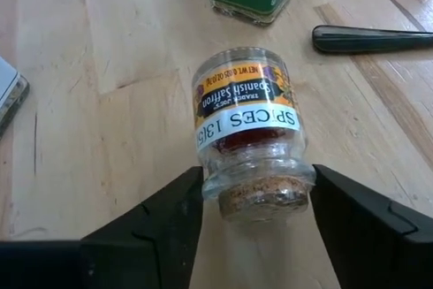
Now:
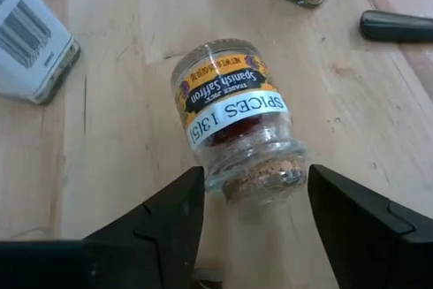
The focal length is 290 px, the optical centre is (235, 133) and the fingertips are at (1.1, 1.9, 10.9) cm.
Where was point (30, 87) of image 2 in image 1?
out of view
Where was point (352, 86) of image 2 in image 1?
[308, 100]
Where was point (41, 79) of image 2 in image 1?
out of view
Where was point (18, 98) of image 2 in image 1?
out of view
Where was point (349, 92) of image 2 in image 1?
[306, 106]
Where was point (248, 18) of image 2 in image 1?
[203, 41]
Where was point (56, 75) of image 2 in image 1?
[1, 114]
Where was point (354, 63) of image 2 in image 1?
[309, 77]
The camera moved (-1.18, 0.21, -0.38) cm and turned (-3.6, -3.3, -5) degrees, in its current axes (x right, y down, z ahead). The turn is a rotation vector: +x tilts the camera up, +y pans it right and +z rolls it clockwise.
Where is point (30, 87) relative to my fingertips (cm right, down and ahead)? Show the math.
Same point in image 1: out of view, so can't triangulate
Depth ≈ 14.1 cm
Right of the camera = (x - centre x) × depth / focal length = (30 - 235) × 14.1 / 290 = -10.0 cm
Down from the camera = (y - centre y) × depth / focal length = (87 - 133) × 14.1 / 290 = -2.2 cm
From the fingertips = (right, down, depth) - fingertips = (-10.0, -2.2, 14.1) - (1.1, 1.9, 10.9) = (-11.1, -4.1, 3.2) cm
Would the fingertips close on that exact spot? no
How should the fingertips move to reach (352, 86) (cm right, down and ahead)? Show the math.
Same point in image 1: (308, 100)
Lens distortion: small
Corrected for the turn = (308, 100) rotated by (3.6, 3.3, 5) degrees = (330, 88)
Disparity in x = 330 - 352 = -22 px
Pixels from centre = 330 - 235 = 95 px
Depth = (focal length × move right - pixels from centre × move ahead) / disparity = (290 × (-1.18) - 95 × (-0.38)) / (-22) = (-342.2 - (-36.1)) / (-22) = -306.1 / (-22) = 13.9 cm
Right of the camera = (x - centre x) × depth / focal length = (352 - 235) × 13.9 / 290 = 5.6 cm
Down from the camera = (y - centre y) × depth / focal length = (86 - 133) × 13.9 / 290 = -2.3 cm
From the fingertips = (right, down, depth) - fingertips = (5.6, -2.3, 13.9) - (1.1, 1.9, 10.9) = (4.5, -4.2, 3.0) cm
Would the fingertips close on that exact spot? no
